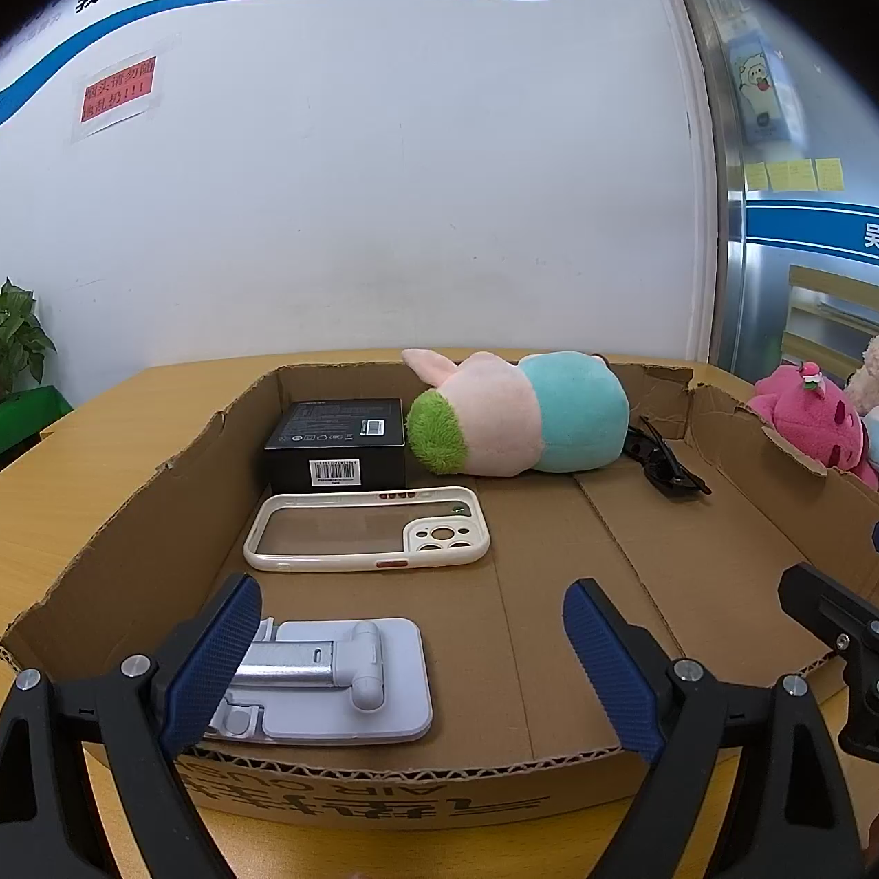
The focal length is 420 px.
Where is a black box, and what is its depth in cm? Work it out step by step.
Position in the image: (326, 446)
Edges: (264, 448), (404, 443)
Span in pixels = sqrt((404 - 264)**2 + (448 - 443)**2) = 140 px
Real span ~ 9.7 cm
Distance = focal length * real span / span in pixels = 420 * 9.7 / 140 = 29.1 cm
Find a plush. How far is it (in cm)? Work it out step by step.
Position in the image: (555, 411)
Edges: (514, 475), (516, 365)
Span in pixels = sqrt((516 - 514)**2 + (475 - 365)**2) = 110 px
Real span ~ 8.3 cm
Distance = focal length * real span / span in pixels = 420 * 8.3 / 110 = 31.7 cm
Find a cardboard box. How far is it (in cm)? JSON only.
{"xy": [521, 741], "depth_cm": 13.7}
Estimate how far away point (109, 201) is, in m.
0.640
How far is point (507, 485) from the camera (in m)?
0.320
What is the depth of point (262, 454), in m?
0.312
